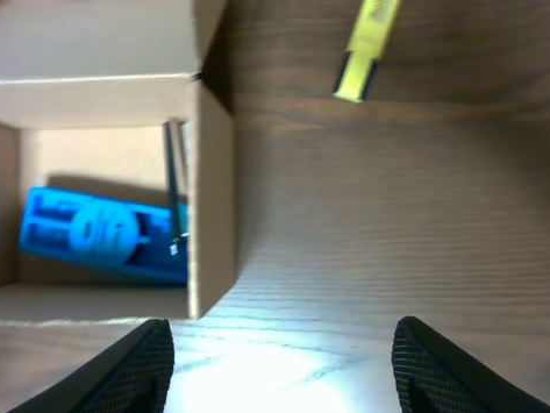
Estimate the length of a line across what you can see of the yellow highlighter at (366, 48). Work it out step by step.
Real span ~ 2.6 cm
Endpoints: (348, 42), (381, 53)
Span in the image = sqrt((381 - 348)**2 + (53 - 42)**2) = 35 px
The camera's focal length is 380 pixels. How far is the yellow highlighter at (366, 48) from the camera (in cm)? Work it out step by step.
Distance from the camera = focal length * real span / span in the image = 380 * 2.6 / 35 = 28.2 cm
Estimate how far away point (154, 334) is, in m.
0.084
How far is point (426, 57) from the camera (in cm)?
29.2
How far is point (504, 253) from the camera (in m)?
0.286
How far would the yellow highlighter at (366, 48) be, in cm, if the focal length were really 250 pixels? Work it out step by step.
Distance from the camera = focal length * real span / span in the image = 250 * 2.6 / 35 = 18.6 cm
